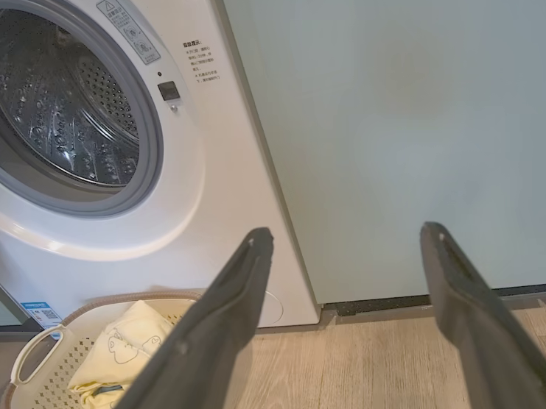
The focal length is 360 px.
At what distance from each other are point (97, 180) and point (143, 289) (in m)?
0.210

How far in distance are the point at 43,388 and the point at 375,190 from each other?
2.025ft

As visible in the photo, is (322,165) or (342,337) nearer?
(322,165)

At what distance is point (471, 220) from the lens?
0.485 m

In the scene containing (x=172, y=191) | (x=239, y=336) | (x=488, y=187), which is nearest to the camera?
(x=239, y=336)

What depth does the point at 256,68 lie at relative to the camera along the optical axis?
42.8 centimetres

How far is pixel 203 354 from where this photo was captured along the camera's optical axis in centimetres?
7.0

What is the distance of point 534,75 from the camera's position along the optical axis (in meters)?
0.360

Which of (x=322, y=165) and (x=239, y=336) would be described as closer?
(x=239, y=336)

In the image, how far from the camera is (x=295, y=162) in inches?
19.25

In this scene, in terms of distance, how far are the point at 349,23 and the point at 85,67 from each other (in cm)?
38.1

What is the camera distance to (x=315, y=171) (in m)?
0.491

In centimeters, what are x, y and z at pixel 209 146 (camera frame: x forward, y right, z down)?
(50.1, -8.3, -7.8)

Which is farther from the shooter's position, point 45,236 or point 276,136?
point 45,236

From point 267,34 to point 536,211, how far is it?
0.437 meters

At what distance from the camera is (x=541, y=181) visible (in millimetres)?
429

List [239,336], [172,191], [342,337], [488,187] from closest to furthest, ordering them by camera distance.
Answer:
[239,336] → [488,187] → [172,191] → [342,337]

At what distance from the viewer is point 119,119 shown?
57.7 cm

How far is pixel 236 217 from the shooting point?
56.3cm

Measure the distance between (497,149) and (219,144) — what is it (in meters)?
0.365

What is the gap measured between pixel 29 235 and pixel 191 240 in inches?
11.72

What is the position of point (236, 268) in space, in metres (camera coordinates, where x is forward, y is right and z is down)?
(0.089, -0.008, 0.015)

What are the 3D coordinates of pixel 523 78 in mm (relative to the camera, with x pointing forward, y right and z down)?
(365, 290, -148)
